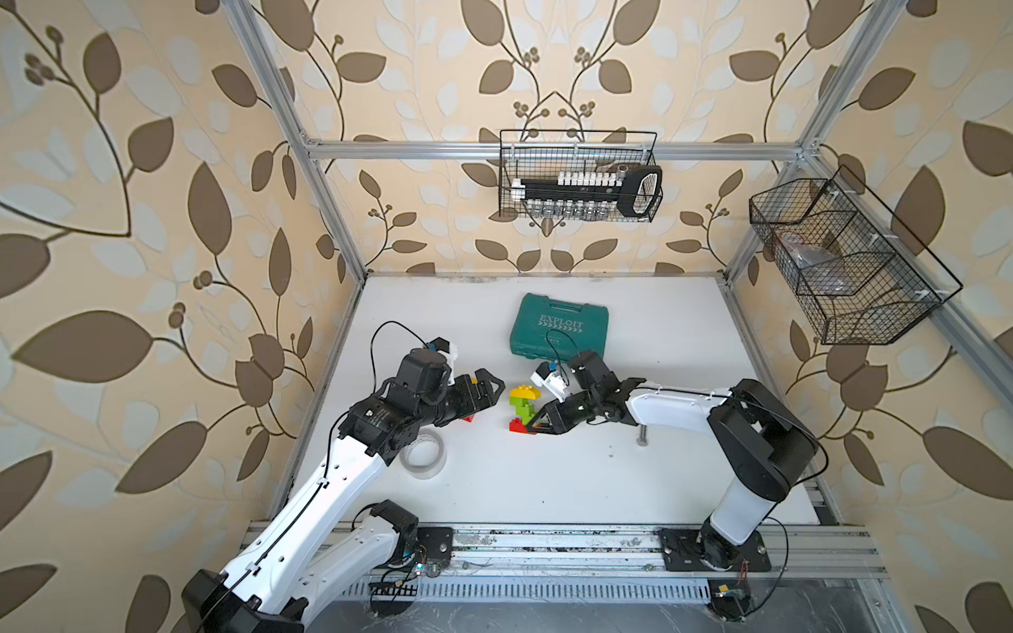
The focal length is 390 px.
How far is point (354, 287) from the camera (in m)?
1.267
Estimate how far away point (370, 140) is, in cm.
93.4
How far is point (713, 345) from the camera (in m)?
1.070
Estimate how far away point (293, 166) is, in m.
0.930
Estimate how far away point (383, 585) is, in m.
0.734
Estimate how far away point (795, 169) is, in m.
0.943
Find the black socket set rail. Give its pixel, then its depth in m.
(634, 190), 0.846 m
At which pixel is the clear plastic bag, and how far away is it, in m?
(823, 270), 0.712 m
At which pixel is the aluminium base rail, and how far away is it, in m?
(484, 552), 0.766 m
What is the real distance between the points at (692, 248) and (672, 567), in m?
0.855
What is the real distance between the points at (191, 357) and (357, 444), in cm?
38.7
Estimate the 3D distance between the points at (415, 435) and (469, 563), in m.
0.364
